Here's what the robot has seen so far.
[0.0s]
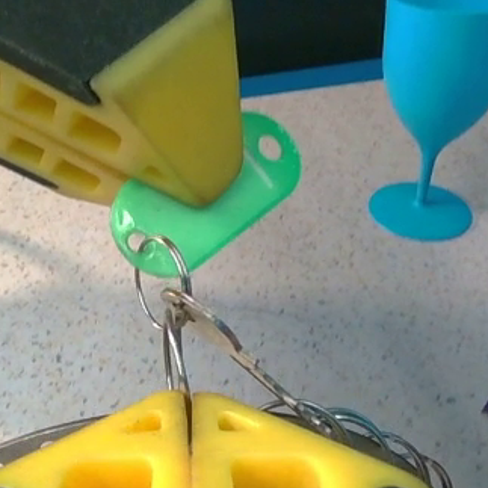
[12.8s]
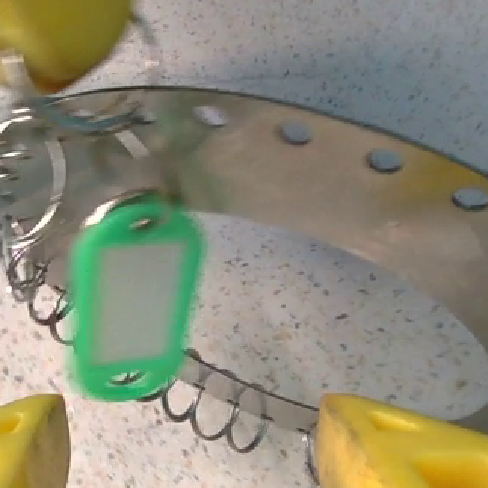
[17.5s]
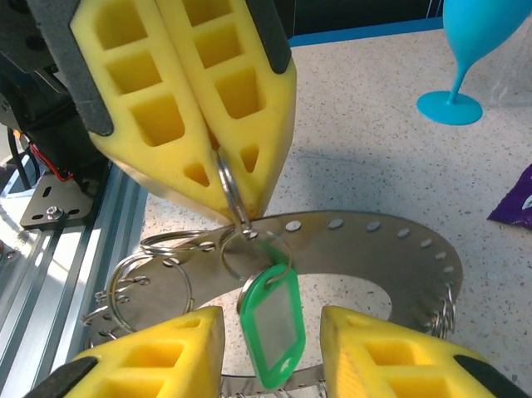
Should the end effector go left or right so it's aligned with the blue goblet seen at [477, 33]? Right.
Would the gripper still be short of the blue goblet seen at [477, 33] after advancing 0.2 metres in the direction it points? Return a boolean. True
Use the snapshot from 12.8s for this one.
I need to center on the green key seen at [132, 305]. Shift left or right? Left.
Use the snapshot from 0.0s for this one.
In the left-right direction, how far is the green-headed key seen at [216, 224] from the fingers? Right 0.005 metres.
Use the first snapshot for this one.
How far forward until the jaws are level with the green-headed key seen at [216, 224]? Around 0.039 metres.
